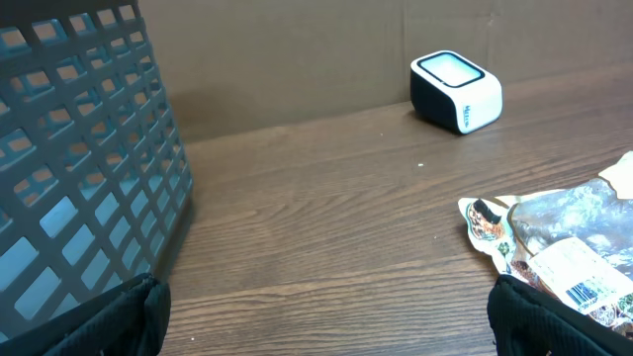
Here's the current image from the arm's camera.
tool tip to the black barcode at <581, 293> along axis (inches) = 3.5
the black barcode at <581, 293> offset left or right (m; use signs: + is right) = 0.177
